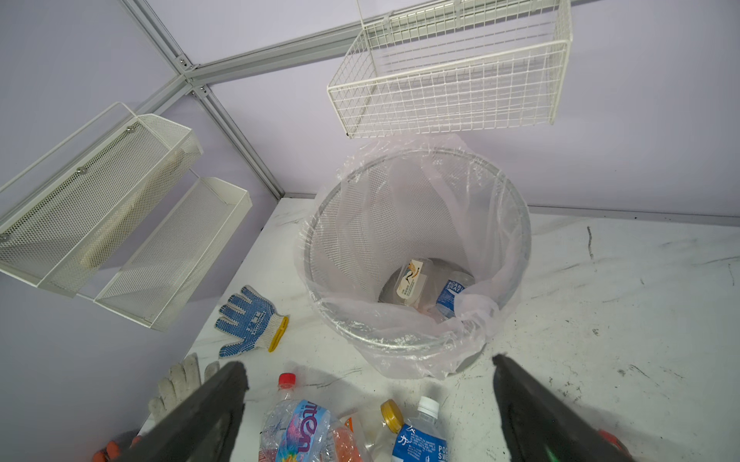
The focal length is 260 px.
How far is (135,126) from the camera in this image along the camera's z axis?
0.541m

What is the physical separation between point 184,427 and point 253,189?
848 millimetres

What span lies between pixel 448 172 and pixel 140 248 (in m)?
0.651

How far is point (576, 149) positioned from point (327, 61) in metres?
0.488

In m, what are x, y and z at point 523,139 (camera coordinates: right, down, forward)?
(0.298, -0.148, 0.491)

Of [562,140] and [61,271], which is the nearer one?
[61,271]

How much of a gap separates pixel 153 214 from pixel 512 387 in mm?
736

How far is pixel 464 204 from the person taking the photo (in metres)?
0.379

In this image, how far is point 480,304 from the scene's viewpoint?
8.70 inches

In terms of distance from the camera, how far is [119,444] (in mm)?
569

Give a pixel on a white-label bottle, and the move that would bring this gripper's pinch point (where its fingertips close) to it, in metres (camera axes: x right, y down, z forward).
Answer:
(412, 280), offset (0.088, 0.048, 0.387)

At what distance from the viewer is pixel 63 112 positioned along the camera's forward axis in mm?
471

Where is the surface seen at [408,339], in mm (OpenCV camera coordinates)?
(37, 95, 228)

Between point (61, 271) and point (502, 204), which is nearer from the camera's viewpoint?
point (502, 204)

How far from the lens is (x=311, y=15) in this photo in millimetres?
446

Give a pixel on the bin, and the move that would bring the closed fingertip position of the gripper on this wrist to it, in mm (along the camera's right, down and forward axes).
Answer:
[517,240], offset (156, -35, 171)

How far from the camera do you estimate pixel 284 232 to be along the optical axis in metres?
0.790

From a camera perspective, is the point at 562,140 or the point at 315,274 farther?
the point at 562,140

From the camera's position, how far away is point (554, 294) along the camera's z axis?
469 millimetres
